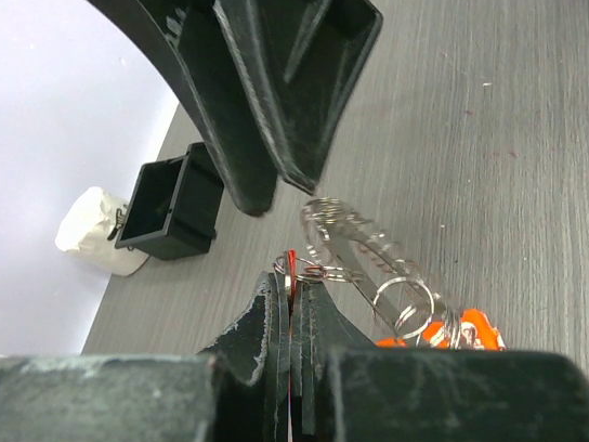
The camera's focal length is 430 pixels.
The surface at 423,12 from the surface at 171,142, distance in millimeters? It's about 498 mm.
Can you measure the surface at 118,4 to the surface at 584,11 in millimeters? approx 420 mm
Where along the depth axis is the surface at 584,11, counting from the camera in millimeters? 392 mm or so.
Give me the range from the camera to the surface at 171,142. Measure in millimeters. It's 814 mm away.
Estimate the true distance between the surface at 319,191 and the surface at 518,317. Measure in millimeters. I get 259 mm.
